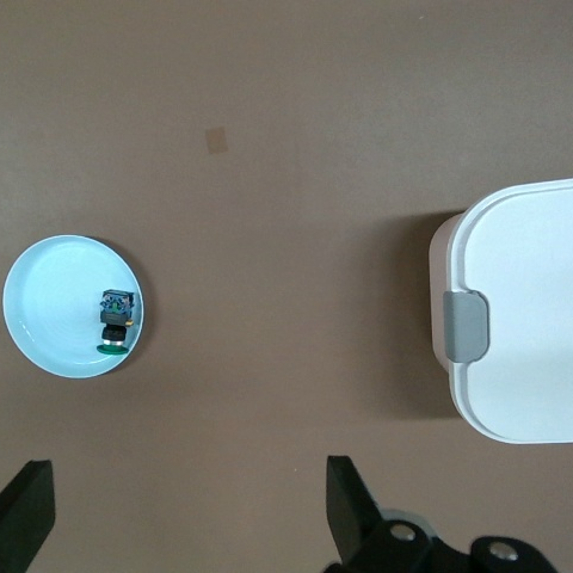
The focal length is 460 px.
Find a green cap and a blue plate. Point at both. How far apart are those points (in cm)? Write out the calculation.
Green cap: pixel (116, 321), depth ≈ 57.2 cm
Blue plate: pixel (51, 299), depth ≈ 59.9 cm
Gap across the image ≈ 9.4 cm
Depth gap = 59.9 − 57.2 = 2.7 cm
Total distance = √(gap across the image² + depth gap²) = √(9.4² + 2.7²) = 9.8 cm
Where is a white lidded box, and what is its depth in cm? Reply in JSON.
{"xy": [535, 309], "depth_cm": 40.5}
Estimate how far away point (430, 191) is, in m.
0.54
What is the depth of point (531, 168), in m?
0.53
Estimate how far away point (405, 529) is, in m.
0.10
